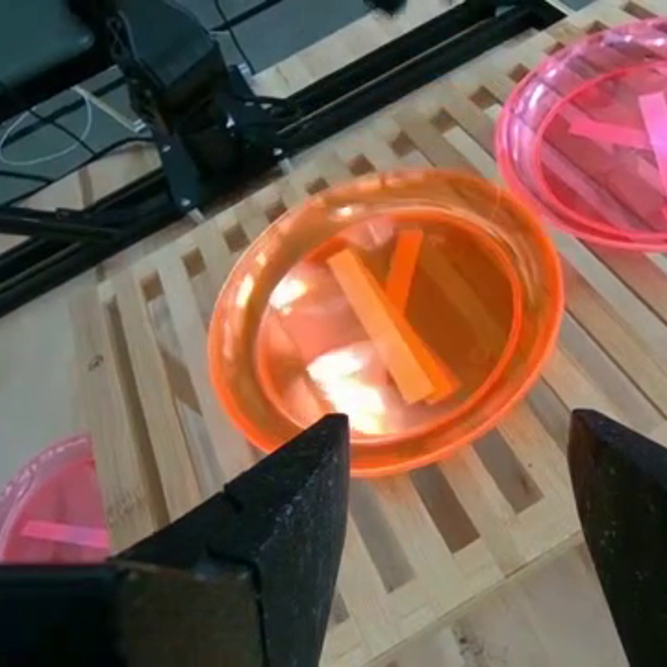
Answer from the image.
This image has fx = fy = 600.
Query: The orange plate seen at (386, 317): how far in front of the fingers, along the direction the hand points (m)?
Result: 0.163
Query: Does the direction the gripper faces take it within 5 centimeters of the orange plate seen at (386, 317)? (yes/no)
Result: yes
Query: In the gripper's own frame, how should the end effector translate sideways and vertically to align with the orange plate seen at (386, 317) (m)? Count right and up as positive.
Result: (-0.020, -0.034)
